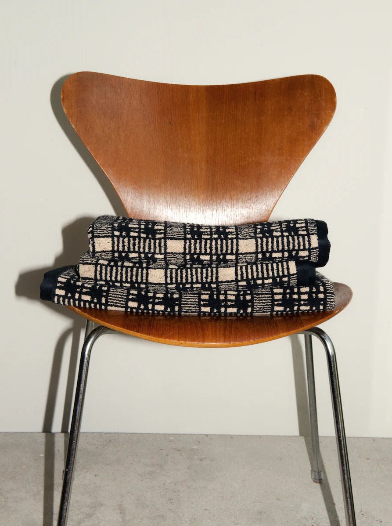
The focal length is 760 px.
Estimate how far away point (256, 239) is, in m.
1.204
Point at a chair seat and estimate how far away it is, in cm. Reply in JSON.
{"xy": [213, 325], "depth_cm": 112.8}
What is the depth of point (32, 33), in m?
1.438
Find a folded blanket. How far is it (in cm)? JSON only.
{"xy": [188, 300], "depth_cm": 117.3}
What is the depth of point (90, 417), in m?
1.632
